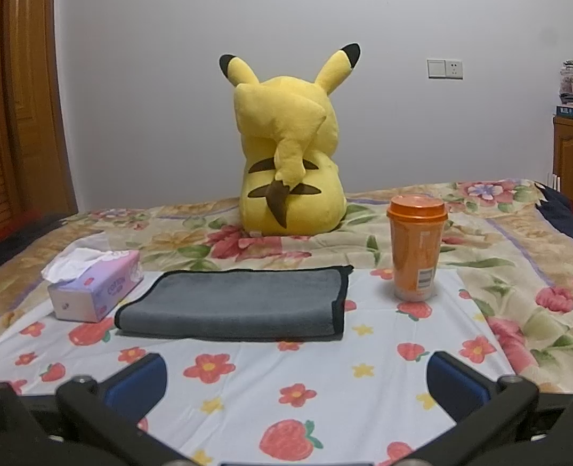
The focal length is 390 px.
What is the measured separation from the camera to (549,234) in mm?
745

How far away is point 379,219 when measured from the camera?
90.6 centimetres

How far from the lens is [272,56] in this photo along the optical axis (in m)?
1.684

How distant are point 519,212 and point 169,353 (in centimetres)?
87.6

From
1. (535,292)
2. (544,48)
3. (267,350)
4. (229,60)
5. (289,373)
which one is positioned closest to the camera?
(289,373)

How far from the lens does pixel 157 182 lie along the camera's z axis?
6.308 ft

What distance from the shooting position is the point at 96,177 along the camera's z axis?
1.952 meters

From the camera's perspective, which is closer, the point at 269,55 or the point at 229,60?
the point at 229,60

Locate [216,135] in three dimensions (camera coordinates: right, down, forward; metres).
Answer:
(-0.334, -0.467, 1.820)

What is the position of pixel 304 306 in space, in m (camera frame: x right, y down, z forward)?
(0.022, 0.090, 0.481)

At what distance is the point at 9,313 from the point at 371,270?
0.646 m

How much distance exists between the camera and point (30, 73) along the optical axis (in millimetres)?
1549

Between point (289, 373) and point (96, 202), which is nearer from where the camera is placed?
point (289, 373)

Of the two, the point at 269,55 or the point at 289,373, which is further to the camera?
the point at 269,55

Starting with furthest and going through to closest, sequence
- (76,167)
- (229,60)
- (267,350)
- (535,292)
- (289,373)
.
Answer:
(76,167) → (229,60) → (535,292) → (267,350) → (289,373)

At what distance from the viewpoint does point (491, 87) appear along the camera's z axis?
1.592 m

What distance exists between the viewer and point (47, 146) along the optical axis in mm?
1729

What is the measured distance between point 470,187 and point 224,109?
3.895 feet

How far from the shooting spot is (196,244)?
2.883 ft

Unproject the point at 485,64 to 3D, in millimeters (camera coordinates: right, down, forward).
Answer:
(918, -807, 1564)

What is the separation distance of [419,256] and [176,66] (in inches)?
64.99

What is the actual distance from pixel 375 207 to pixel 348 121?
34.35 inches

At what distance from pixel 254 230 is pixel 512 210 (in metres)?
0.651
